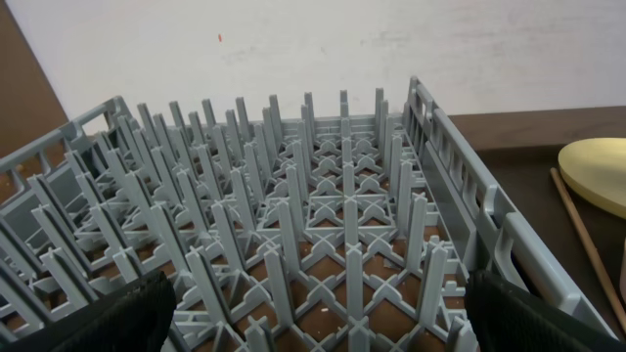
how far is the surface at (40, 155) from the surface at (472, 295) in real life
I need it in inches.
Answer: That's roughly 18.8 in.
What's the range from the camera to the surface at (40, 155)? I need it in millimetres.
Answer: 378 mm or so.
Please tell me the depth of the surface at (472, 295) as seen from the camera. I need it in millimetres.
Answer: Roughly 88 mm from the viewpoint.
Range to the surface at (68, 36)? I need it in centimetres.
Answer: I'd estimate 54.7 cm.
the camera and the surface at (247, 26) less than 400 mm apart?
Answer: Nope
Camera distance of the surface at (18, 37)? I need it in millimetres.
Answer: Its depth is about 541 mm.
